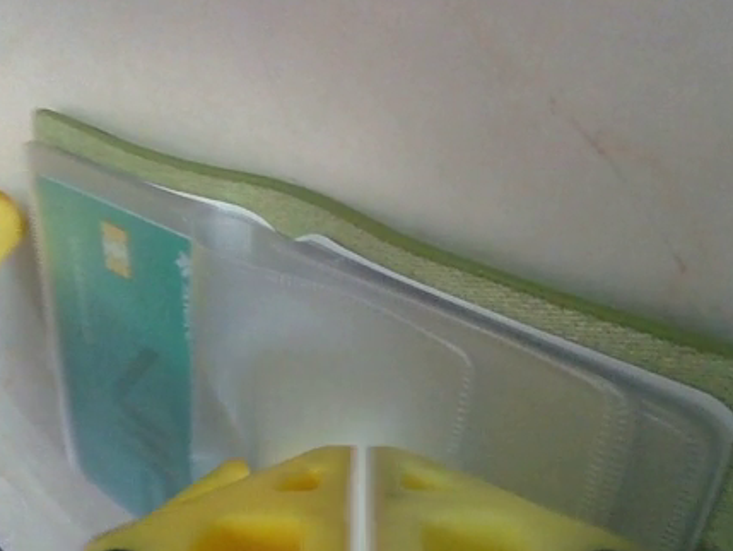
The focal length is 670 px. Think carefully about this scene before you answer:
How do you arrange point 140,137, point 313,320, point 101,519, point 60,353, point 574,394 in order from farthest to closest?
point 101,519 → point 60,353 → point 140,137 → point 313,320 → point 574,394

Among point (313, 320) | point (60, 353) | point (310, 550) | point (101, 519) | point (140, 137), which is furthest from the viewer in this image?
point (101, 519)

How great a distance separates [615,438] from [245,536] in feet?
0.159

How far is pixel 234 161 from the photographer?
0.398 ft

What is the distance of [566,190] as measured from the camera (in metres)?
0.086

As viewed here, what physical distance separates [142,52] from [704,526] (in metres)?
0.121

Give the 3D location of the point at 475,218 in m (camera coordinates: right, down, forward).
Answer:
(0.015, -0.008, 0.095)

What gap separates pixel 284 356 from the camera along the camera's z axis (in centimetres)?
12.3

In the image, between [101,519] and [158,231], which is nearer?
[158,231]

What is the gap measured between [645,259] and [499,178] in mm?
21

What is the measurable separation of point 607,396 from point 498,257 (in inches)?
0.90

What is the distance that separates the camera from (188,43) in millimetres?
119

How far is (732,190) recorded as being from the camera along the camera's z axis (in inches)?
2.92

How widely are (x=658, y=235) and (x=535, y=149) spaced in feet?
0.060

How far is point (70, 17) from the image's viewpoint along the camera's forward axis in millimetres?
138

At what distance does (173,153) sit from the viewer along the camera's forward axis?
0.132m

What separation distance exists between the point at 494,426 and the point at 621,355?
0.075 ft

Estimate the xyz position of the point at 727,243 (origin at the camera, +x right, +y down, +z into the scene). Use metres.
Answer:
(0.041, -0.004, 0.076)

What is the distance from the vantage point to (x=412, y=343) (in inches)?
4.08

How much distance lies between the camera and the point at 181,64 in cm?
12.2

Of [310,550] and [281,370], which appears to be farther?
[281,370]

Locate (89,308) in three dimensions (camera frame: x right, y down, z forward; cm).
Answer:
(-6.6, 0.8, 15.9)
